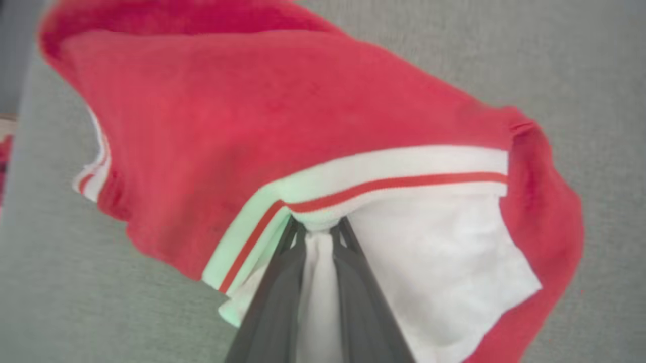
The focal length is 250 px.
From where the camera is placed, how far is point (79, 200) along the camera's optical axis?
0.147 m

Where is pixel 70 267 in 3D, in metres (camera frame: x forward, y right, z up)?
(0.146, -0.157, -0.046)

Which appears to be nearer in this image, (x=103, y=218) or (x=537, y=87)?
(x=103, y=218)

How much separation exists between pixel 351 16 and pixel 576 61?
0.177 metres

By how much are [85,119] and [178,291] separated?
0.409 ft

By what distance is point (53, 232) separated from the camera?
0.482 ft

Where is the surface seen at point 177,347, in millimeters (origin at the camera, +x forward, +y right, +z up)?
(143, -87, -91)

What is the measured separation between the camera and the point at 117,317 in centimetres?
14.4

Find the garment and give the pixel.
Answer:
(252, 126)

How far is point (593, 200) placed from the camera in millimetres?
162

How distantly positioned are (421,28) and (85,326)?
0.291m

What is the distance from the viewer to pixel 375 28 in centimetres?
16.2

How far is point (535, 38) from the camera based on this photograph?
175 millimetres

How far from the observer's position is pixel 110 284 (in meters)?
0.145

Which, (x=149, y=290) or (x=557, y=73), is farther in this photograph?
(x=557, y=73)

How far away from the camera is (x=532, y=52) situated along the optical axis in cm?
17.3

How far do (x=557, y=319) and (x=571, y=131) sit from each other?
0.425 ft
